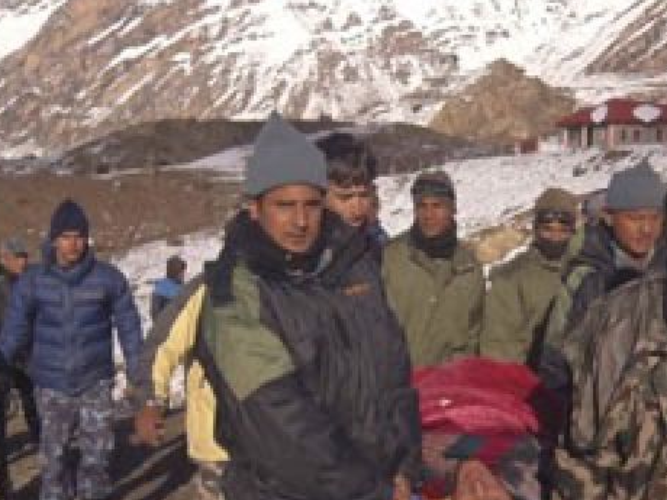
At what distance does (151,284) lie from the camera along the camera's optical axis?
2625cm

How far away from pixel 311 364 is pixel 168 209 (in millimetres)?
36292

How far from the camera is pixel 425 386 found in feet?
18.7

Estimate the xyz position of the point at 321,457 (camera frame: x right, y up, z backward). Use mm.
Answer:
(-35, -648, -3465)

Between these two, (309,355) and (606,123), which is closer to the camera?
(309,355)

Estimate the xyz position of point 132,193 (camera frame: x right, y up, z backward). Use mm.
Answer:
(-7251, 2041, -41065)

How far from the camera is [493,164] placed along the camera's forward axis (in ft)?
119

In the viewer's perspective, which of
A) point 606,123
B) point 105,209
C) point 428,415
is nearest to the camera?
point 428,415

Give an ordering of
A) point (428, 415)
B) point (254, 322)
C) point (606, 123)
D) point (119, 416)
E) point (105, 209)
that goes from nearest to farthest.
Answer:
1. point (254, 322)
2. point (428, 415)
3. point (119, 416)
4. point (105, 209)
5. point (606, 123)

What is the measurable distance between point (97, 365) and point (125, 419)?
6517mm

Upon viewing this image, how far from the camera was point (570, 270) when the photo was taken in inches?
220

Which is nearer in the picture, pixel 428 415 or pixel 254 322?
pixel 254 322

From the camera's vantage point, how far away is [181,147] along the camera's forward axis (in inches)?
2855

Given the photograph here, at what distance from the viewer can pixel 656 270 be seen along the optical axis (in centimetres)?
378

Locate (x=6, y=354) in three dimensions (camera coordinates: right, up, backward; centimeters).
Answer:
(-208, -67, -727)

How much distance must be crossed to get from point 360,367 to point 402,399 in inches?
9.6

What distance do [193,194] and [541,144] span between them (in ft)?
121

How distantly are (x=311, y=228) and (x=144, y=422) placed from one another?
1.70 meters

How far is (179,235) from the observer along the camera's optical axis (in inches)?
1380

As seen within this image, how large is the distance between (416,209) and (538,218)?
0.75m

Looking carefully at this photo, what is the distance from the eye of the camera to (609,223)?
5691 mm

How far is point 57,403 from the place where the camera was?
23.3 ft

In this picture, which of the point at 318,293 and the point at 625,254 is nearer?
the point at 318,293
